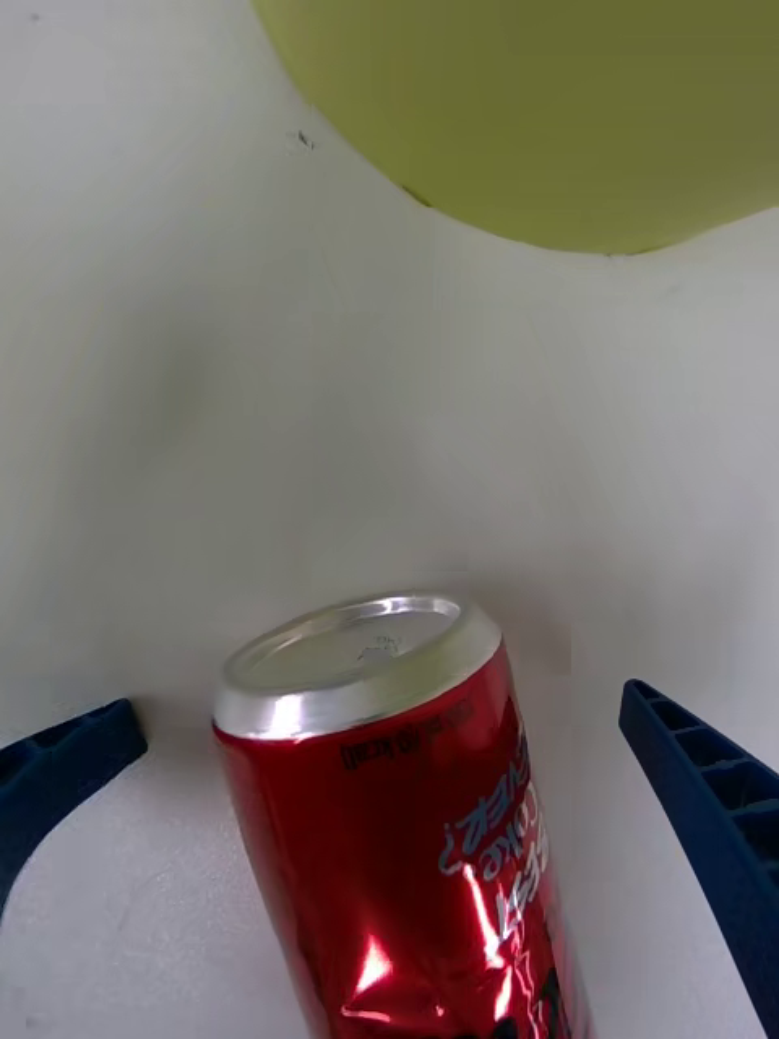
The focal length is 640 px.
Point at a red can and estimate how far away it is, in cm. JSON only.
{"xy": [385, 799], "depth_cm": 9.0}
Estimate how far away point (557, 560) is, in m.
0.147
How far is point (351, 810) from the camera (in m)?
0.090
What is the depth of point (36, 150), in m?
0.121
